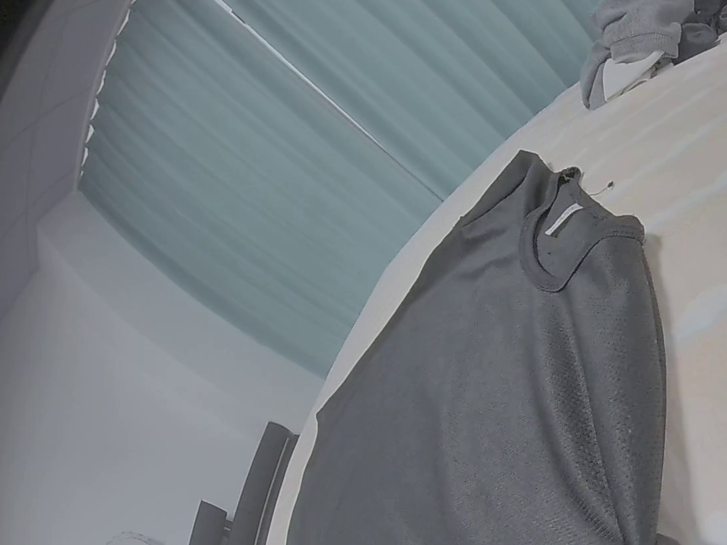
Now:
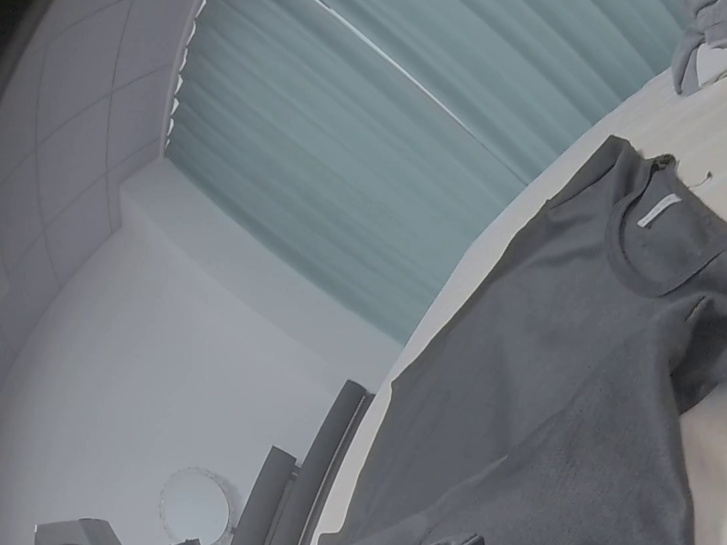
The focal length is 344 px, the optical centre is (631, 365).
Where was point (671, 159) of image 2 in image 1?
[576, 172]
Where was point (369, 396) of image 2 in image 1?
[293, 436]
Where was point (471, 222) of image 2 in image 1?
[387, 245]
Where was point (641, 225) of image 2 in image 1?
[549, 233]
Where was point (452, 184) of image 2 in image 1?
[366, 207]
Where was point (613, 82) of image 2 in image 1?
[527, 97]
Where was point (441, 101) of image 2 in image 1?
[353, 121]
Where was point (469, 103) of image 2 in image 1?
[382, 123]
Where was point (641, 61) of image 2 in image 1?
[554, 76]
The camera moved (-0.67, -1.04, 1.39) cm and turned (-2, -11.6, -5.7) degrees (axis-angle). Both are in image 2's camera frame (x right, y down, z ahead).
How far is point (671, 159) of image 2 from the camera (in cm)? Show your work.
In image 1: (576, 172)
Lens distortion: too large to triangulate
Depth by eye ≈ 26.4 cm
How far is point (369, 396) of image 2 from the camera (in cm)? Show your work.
In image 1: (293, 436)
Lens distortion: too large to triangulate
Depth by eye ≈ 200.2 cm
